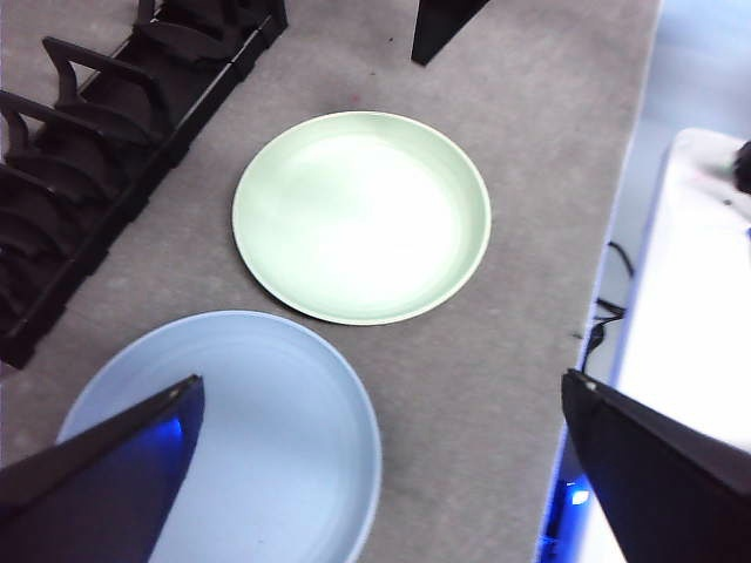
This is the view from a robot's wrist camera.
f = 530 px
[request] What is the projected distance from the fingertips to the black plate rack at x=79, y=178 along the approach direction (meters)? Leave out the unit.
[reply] 0.308
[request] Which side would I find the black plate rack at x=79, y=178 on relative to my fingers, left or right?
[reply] left
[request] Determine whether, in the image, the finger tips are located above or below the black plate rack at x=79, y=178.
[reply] below
